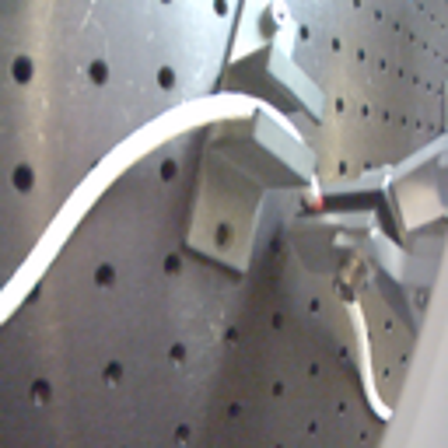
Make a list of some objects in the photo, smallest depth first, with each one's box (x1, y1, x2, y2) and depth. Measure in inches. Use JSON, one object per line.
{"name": "white cable", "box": [0, 94, 301, 326], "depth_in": 4.2}
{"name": "gray plastic bracket", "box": [220, 0, 326, 122], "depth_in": 4.5}
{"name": "gray plastic bracket", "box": [186, 112, 315, 273], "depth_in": 4.7}
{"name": "white cable", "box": [343, 301, 392, 420], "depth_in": 6.8}

